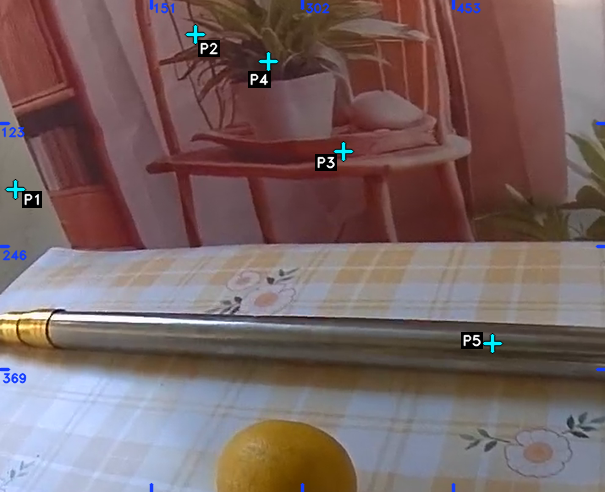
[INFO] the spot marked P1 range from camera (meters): 1.258
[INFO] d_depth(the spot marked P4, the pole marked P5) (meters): 0.450
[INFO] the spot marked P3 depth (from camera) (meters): 0.779
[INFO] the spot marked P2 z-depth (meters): 0.777
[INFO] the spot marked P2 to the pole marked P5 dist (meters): 0.616
